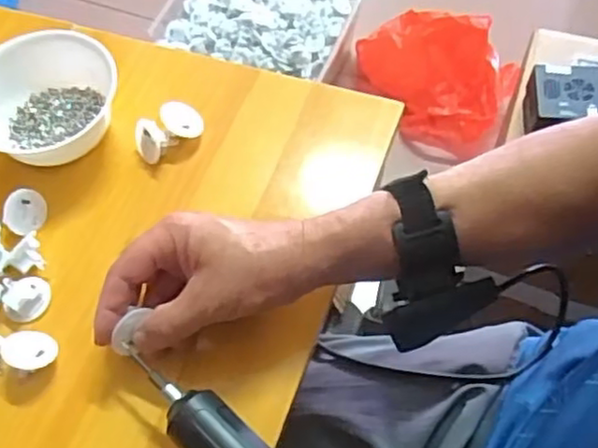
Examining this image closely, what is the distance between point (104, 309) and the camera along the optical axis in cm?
40.1

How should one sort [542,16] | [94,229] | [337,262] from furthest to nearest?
1. [542,16]
2. [94,229]
3. [337,262]

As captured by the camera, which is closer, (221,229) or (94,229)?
(221,229)

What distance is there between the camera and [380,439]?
456mm

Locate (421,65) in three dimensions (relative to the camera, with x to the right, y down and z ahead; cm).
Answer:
(19.6, -25.3, 111.1)

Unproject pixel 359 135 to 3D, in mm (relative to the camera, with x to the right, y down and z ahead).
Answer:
(47, -69, 537)

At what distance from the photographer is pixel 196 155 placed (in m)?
0.53

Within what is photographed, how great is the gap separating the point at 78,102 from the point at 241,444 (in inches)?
12.56

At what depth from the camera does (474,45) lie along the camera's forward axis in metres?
1.12

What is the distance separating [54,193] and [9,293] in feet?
0.29

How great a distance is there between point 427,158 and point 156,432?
80.4 cm

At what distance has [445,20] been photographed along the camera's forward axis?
1.09m

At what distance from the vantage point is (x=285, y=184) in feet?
1.70

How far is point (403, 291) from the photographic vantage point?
435 millimetres

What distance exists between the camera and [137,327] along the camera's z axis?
1.335 ft

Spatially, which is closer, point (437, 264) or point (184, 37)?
point (437, 264)

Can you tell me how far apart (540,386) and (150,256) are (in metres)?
0.27

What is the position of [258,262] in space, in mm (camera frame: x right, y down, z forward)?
(-24, 23, 392)

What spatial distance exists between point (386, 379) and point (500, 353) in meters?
0.09

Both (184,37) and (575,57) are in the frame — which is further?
(184,37)

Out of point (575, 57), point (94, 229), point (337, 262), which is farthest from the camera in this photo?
point (575, 57)

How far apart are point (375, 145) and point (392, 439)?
223mm

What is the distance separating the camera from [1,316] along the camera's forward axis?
44.8 cm
